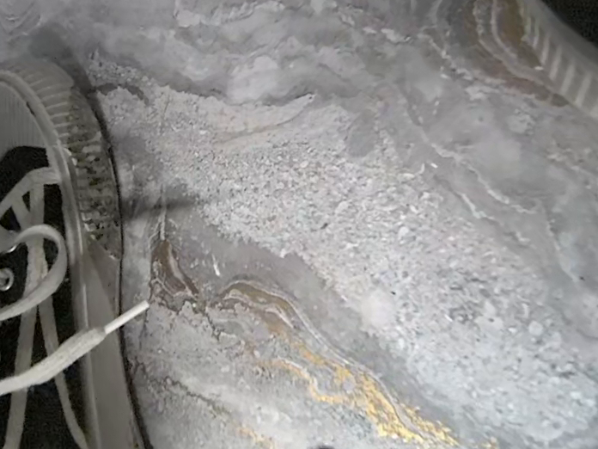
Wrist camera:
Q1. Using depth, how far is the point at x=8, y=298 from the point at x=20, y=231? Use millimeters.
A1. 28 millimeters

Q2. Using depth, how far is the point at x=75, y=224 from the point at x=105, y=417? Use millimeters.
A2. 75 millimeters

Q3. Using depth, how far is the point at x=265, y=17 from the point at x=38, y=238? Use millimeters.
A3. 130 millimeters

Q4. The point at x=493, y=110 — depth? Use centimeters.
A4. 19.6 centimeters

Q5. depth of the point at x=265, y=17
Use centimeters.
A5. 22.3 centimeters

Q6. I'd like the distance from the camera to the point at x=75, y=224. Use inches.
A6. 9.3 inches

